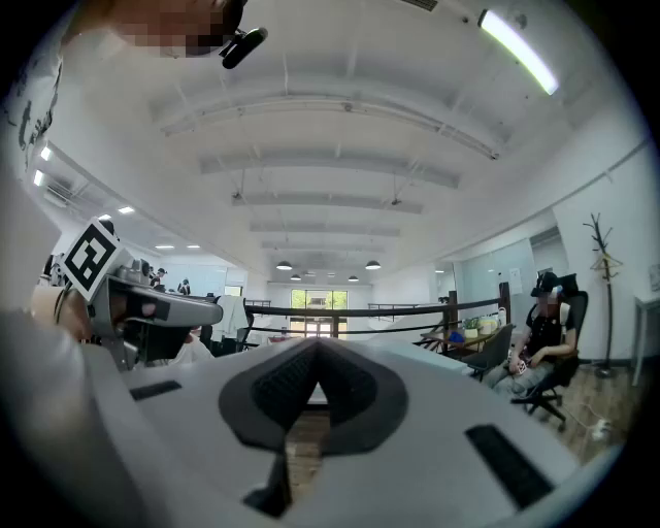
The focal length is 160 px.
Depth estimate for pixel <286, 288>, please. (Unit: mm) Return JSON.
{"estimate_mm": 7049}
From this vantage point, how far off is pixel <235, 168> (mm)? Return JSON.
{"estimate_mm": 2533}
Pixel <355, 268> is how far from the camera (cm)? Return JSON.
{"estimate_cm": 767}
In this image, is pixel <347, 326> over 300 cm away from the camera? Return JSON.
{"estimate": true}
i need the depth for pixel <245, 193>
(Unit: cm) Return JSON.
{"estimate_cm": 376}
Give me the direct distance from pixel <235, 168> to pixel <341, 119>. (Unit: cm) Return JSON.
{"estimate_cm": 214}
